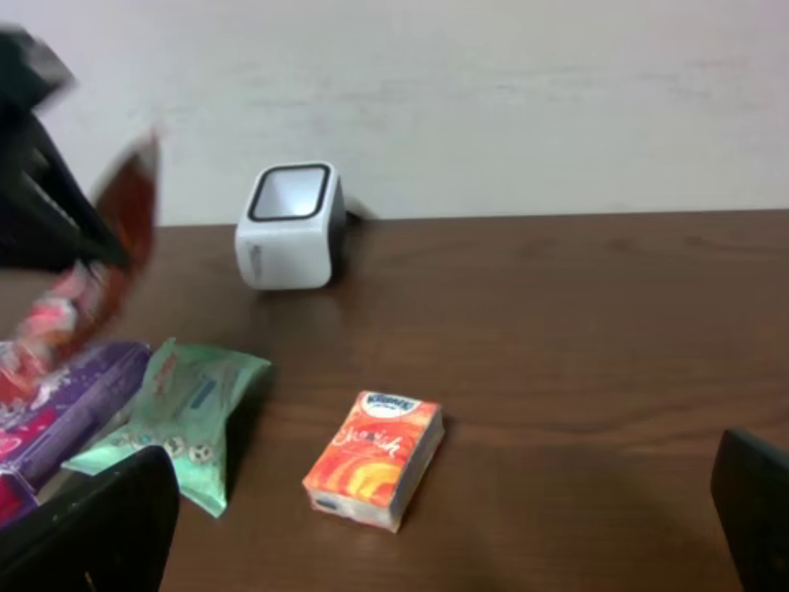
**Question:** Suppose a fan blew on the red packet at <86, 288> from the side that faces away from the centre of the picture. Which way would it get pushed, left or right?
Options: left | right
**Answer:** right

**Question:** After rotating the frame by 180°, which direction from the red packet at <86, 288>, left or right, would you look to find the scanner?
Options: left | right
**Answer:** left

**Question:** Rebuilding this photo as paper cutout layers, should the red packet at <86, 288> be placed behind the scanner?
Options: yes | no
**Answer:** no

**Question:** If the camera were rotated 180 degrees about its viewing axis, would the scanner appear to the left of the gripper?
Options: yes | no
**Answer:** no

